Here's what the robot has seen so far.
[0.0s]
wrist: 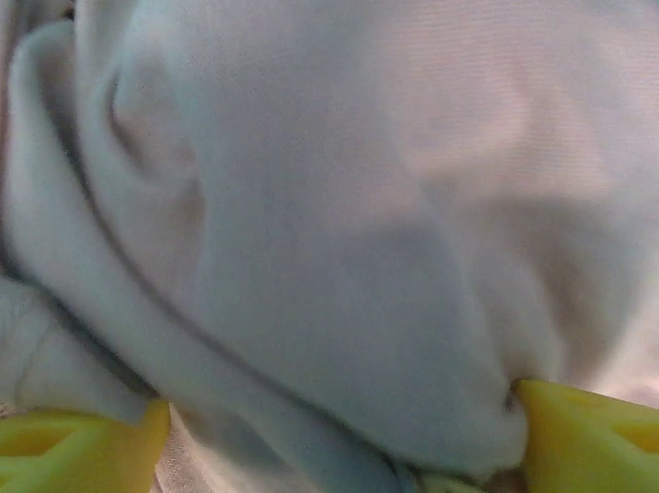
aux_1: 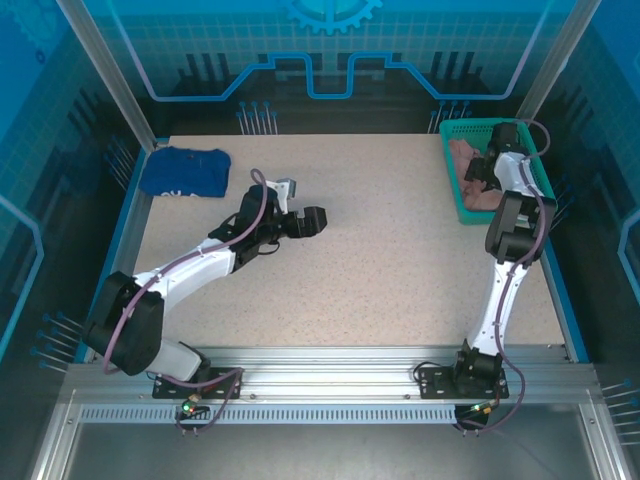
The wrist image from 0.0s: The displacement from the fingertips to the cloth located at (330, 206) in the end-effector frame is 0.2 centimetres to the left, 4.7 centimetres up and 0.1 centimetres forward.
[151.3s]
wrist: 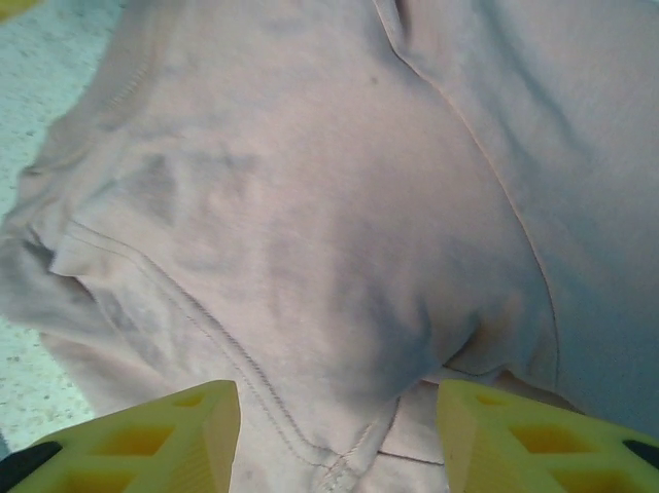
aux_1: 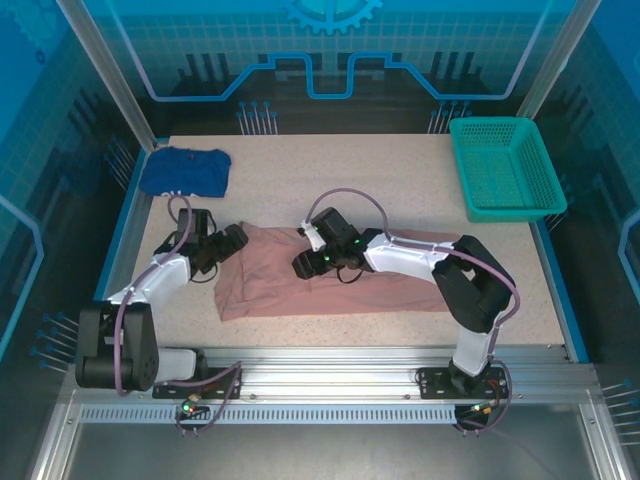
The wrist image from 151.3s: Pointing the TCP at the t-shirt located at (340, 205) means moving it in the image up.
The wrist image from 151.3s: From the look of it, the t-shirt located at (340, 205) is 15.8 centimetres from the camera.
